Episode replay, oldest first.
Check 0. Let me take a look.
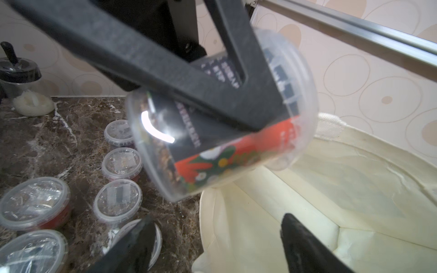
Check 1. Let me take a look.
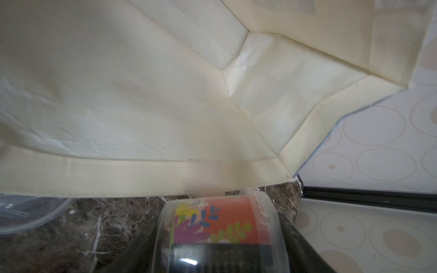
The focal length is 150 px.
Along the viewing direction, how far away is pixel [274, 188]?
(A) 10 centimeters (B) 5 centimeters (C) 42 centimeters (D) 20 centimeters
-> C
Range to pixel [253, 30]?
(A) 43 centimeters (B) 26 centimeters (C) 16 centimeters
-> B
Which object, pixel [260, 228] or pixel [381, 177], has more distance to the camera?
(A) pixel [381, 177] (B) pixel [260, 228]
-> A
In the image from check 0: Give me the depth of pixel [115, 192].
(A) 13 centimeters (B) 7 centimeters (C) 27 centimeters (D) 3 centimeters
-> C
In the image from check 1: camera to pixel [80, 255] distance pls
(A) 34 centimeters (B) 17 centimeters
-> B
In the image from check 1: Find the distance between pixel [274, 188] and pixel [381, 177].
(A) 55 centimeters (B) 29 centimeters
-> B
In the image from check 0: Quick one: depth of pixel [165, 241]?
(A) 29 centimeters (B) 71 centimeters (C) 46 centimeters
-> A
